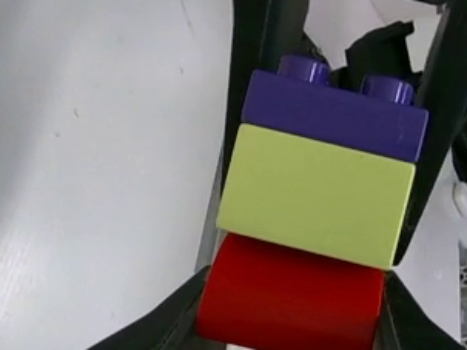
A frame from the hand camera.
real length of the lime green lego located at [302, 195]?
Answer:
I make the lime green lego located at [302, 195] about 3.2cm.
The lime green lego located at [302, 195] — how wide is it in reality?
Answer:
Around 1.9cm, I'd say.
